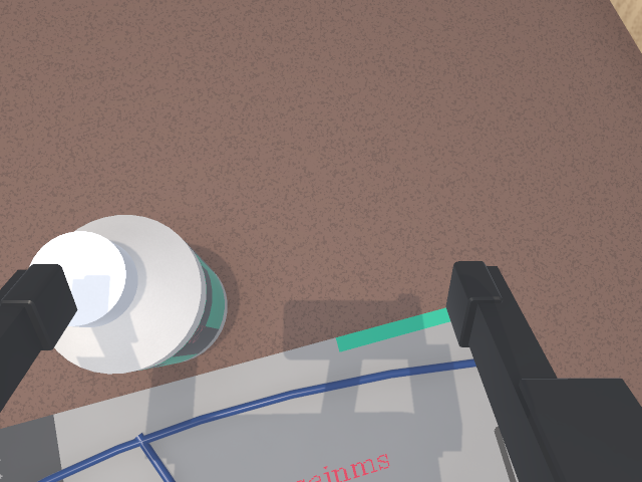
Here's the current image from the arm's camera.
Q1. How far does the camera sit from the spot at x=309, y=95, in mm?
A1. Around 317 mm.

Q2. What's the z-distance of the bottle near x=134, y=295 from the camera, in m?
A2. Roughly 0.162 m from the viewpoint.

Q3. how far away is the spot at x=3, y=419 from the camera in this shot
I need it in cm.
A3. Estimated at 26.2 cm.

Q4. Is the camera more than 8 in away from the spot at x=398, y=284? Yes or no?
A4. yes

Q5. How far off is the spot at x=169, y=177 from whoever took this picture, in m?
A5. The depth is 0.298 m.

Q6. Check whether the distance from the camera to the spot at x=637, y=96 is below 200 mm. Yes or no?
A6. no

